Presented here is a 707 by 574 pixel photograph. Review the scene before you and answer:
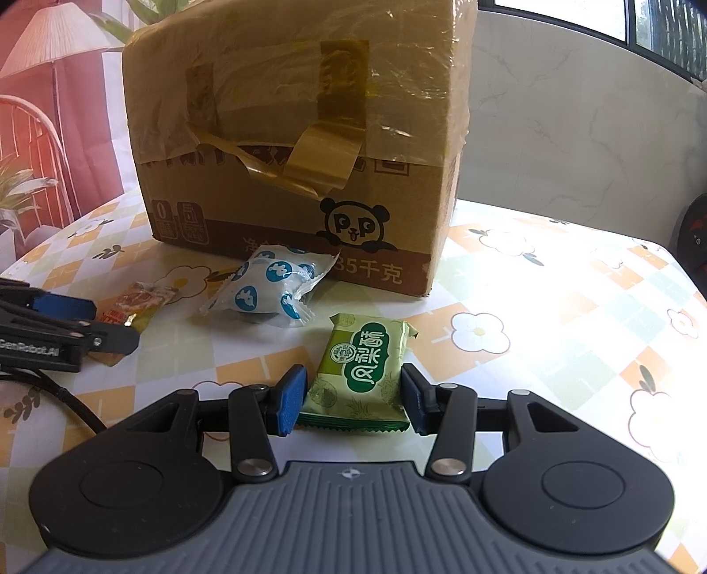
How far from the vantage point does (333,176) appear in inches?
5.72

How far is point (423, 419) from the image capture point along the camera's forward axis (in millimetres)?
95

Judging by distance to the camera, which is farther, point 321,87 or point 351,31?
point 321,87

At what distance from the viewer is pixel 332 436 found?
0.132 m

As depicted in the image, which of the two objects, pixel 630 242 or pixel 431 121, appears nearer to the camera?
pixel 431 121

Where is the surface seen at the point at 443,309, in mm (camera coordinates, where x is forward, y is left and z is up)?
(218, -62, -11)

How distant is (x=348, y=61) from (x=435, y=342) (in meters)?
0.171

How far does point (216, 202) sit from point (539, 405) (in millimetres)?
255

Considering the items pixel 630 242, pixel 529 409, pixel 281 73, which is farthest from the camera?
pixel 630 242

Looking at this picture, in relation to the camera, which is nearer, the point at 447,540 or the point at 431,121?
the point at 447,540

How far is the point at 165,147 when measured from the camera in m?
0.225

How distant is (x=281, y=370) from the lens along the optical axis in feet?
0.587

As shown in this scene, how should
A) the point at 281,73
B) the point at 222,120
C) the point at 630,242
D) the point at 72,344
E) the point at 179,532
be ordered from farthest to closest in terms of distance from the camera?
the point at 630,242
the point at 222,120
the point at 281,73
the point at 72,344
the point at 179,532

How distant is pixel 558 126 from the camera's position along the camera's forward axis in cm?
103.8

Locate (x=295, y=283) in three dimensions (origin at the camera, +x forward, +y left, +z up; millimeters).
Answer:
(194, 34, 5)

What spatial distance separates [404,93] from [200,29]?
0.493ft

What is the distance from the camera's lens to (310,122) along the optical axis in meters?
0.177

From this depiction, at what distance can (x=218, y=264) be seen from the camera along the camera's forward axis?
0.272 m

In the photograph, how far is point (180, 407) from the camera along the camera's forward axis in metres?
0.076

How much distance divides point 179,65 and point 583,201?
5.106 feet

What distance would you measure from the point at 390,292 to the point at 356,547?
202 mm

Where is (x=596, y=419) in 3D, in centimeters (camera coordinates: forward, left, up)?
(13.4, -13.3, -7.0)

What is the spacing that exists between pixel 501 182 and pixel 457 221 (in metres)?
1.156
